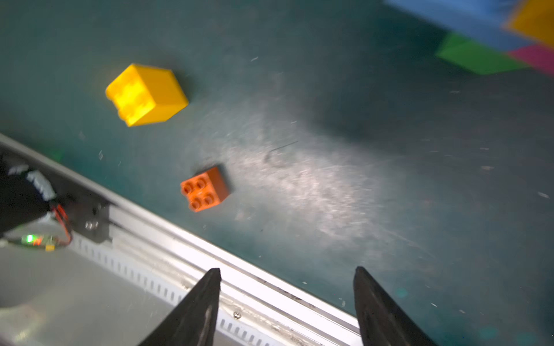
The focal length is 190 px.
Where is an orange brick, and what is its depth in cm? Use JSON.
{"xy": [205, 188], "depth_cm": 19.0}
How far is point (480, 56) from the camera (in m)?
0.117
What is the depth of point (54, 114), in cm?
23.3
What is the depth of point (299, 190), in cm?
18.8
